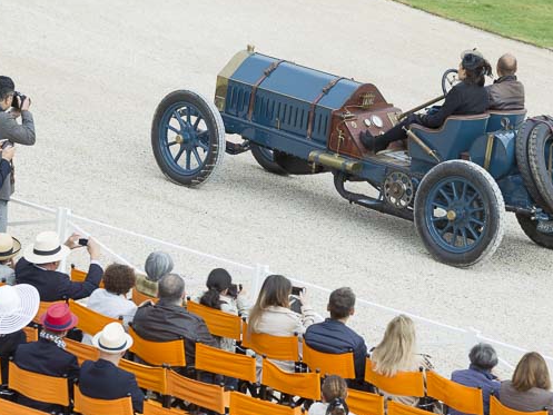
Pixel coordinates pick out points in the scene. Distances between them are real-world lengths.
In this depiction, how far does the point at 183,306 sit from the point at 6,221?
16.2 ft

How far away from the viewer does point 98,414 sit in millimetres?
15879

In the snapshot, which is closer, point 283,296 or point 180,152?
point 283,296

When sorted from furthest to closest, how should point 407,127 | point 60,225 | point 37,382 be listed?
point 407,127
point 60,225
point 37,382

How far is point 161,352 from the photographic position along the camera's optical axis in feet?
59.3

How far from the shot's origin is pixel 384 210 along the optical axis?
29.3 metres

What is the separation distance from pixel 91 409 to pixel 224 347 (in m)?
3.96

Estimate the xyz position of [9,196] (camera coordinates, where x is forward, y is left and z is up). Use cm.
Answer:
(2366, 244, 10)

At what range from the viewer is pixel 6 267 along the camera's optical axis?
66.8 ft

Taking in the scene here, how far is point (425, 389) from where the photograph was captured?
1837 centimetres

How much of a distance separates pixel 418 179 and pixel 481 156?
1016mm

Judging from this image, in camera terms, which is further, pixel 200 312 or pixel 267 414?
pixel 200 312

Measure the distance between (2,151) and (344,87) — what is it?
26.9 feet

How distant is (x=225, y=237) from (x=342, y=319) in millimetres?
9140

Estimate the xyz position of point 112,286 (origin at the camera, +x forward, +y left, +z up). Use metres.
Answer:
(19.26, 1.22, -0.59)

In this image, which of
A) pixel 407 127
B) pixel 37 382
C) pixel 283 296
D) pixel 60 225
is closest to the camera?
pixel 37 382

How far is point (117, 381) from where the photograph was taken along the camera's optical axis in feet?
52.3

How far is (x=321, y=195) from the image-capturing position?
32.2 metres

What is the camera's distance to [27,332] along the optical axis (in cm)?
1841

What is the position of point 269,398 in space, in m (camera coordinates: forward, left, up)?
(18.86, 0.05, -1.39)

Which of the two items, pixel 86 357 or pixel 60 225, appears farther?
pixel 60 225

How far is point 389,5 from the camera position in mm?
49913

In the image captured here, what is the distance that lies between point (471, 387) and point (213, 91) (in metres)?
21.0
